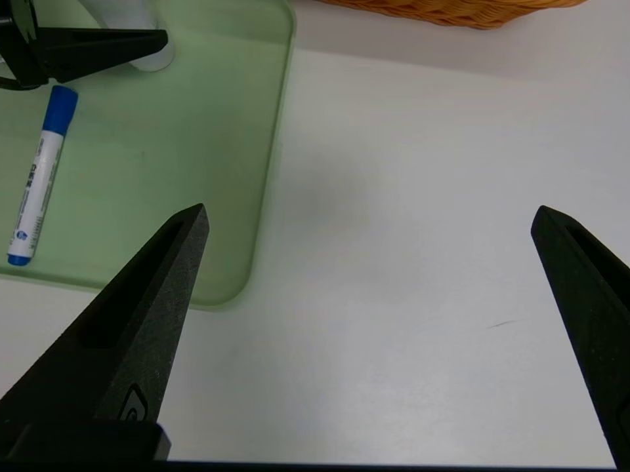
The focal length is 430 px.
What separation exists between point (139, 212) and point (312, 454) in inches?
9.23

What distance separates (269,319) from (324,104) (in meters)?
0.183

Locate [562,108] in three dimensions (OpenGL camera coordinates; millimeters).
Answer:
(210, 108, -352)

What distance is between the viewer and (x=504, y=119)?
1.154ft

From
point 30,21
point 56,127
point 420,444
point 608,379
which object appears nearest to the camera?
point 608,379

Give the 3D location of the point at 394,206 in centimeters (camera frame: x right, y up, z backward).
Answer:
(6.5, 2.4, -34.5)

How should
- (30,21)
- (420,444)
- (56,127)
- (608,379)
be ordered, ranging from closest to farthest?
1. (608,379)
2. (30,21)
3. (420,444)
4. (56,127)

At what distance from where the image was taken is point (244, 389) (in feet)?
1.088

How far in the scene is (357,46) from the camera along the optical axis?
36.3cm

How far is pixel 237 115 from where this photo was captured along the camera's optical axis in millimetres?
356

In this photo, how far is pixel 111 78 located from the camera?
0.362 meters

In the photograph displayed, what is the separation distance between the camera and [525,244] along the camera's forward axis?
0.339 meters

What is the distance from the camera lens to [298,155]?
352 millimetres

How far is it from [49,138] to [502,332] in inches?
15.32

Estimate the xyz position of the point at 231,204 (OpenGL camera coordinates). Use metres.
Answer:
(-0.067, 0.026, -0.347)

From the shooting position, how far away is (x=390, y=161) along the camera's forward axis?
350 mm

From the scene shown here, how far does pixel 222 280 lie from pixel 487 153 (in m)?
0.241

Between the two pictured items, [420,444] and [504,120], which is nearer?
[420,444]

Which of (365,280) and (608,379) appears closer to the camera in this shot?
(608,379)

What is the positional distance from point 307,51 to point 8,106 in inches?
9.94

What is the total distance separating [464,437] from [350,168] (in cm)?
23.0

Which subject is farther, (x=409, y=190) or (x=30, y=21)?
(x=409, y=190)

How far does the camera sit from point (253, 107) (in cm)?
35.7
